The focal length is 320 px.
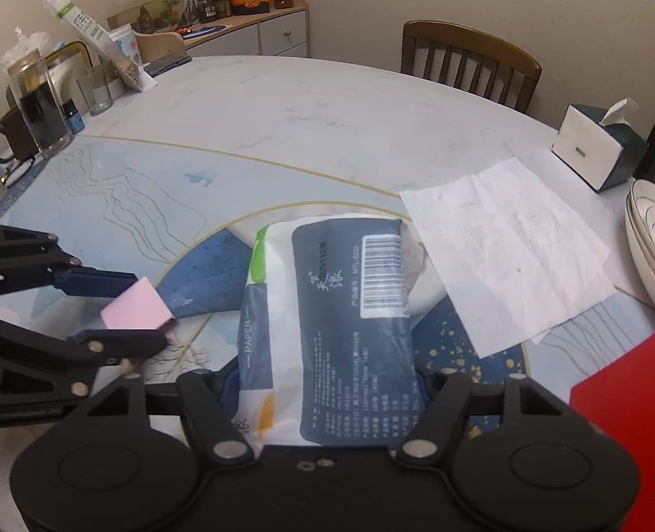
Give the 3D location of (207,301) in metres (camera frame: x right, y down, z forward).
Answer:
(-0.075, 0.021, 0.190)

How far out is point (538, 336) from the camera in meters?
0.173

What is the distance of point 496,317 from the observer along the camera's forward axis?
0.181 m

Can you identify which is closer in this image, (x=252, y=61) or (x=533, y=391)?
(x=533, y=391)

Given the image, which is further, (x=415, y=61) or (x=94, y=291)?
(x=415, y=61)

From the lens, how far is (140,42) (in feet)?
1.754

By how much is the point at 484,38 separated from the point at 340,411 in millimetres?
1068

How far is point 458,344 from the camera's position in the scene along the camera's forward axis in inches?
6.80

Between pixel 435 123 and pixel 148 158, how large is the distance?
1.057 ft

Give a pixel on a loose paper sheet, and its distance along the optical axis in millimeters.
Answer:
(506, 255), 209 millimeters

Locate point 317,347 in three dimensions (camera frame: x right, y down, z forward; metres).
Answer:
(-0.003, 0.027, 0.104)

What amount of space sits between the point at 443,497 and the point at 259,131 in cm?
33.7

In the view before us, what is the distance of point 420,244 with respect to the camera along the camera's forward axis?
0.217 m

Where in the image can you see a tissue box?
(592, 147)

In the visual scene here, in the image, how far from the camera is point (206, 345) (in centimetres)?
17.2

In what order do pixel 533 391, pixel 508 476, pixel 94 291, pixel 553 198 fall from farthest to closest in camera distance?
pixel 553 198, pixel 94 291, pixel 533 391, pixel 508 476

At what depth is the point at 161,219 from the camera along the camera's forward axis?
23.6cm

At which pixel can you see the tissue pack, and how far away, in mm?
[329, 333], 103 mm

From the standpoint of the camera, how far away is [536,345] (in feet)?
0.556

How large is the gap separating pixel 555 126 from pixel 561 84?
0.164 metres
